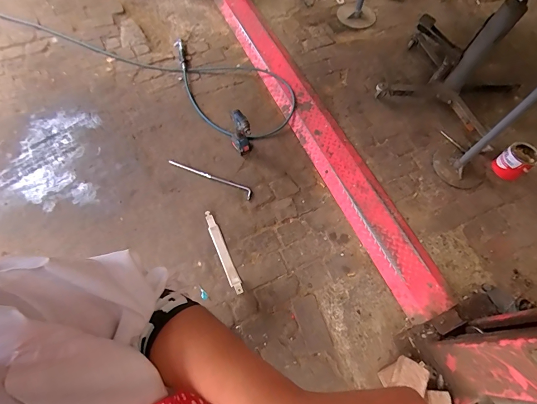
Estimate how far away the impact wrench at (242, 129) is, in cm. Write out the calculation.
Opposite edges: (239, 109), (242, 155)
Physical size across the view ≈ 24.9 cm
Size in pixels = √((242 - 239)² + (155 - 109)²) = 46 px
Focal length ≈ 320 px
Depth = focal length · physical size / size in pixels = 320 · 24.9 / 46 = 173.2 cm
